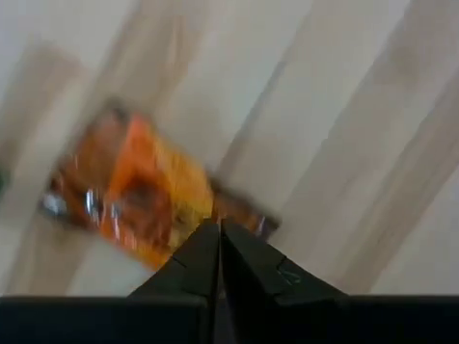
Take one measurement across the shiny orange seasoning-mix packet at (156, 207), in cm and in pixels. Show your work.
Physical span ~ 6.7 cm
Opposite edges: (125, 248), (194, 161)
Span in pixels = sqrt((194 - 125)**2 + (248 - 161)**2) = 111 px
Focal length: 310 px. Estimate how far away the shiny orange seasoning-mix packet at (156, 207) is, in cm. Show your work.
Depth = focal length * physical span / span in pixels = 310 * 6.7 / 111 = 18.7 cm
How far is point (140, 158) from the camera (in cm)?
17.6
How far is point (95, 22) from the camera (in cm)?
17.5
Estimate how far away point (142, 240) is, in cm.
18.5
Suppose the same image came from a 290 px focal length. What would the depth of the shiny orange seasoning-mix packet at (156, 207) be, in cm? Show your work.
Depth = focal length * physical span / span in pixels = 290 * 6.7 / 111 = 17.5 cm
